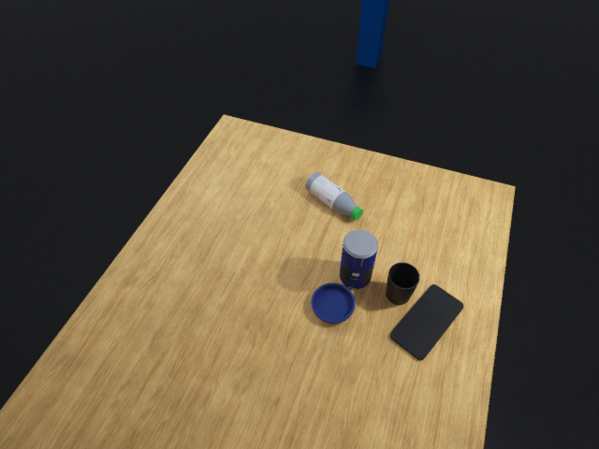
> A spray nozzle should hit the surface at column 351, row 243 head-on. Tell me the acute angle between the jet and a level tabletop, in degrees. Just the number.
89
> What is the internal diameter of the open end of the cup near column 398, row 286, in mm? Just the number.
56
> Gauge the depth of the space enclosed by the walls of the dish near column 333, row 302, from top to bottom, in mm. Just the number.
12
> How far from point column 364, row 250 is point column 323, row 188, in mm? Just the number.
245
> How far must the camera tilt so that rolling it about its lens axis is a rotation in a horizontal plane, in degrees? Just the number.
38
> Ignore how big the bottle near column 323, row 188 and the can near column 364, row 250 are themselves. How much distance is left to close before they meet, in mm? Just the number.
100
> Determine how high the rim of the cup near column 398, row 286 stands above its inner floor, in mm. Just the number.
70
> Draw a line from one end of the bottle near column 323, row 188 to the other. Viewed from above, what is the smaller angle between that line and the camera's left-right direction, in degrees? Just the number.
46
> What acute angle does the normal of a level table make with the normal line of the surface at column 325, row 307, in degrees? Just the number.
0
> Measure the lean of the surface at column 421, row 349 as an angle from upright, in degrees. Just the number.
89
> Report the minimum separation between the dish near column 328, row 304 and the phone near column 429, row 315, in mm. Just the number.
80
